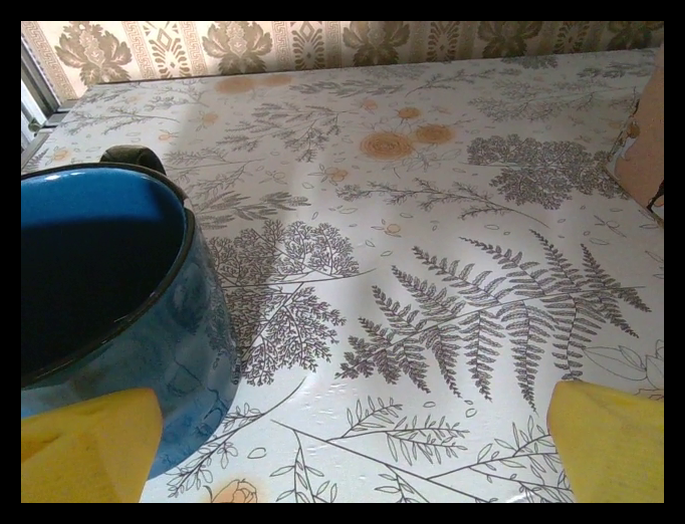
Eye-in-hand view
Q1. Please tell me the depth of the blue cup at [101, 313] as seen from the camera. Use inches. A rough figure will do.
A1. ~6 in

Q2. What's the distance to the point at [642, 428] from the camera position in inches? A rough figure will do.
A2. ~3 in

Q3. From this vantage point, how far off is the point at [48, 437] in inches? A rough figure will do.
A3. ~3 in

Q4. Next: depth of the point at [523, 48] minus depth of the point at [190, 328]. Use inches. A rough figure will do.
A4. ~12 in

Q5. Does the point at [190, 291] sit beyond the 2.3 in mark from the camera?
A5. yes

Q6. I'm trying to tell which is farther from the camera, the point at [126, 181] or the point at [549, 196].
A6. the point at [549, 196]

